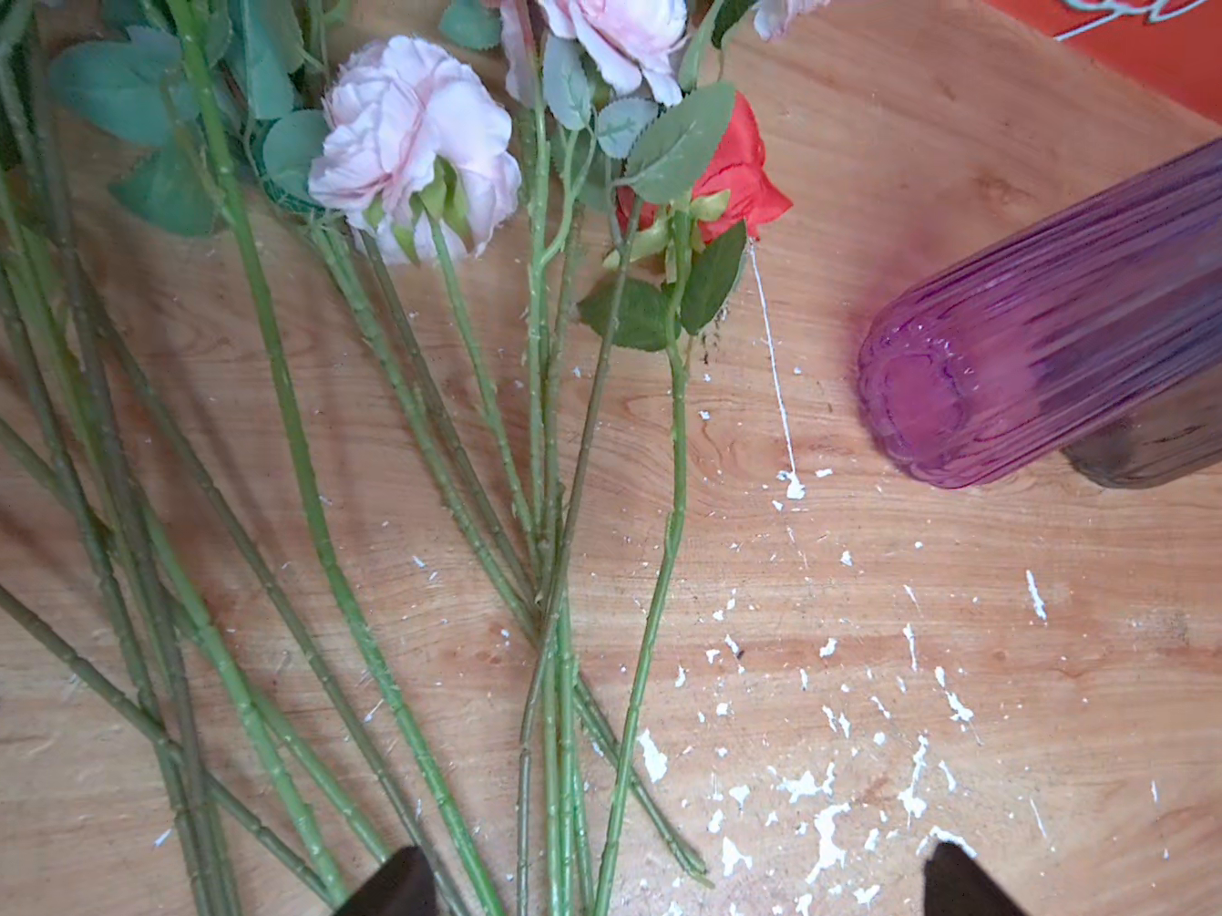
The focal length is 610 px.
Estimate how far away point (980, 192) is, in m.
0.414
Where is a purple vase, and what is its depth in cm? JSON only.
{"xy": [1160, 312], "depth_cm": 22.8}
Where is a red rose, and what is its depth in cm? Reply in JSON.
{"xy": [738, 180], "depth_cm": 27.1}
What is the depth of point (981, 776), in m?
0.328
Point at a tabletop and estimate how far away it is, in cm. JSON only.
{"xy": [1112, 710], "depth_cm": 37.7}
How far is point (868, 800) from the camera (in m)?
0.297
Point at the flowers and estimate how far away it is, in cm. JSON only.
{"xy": [410, 142], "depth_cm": 20.8}
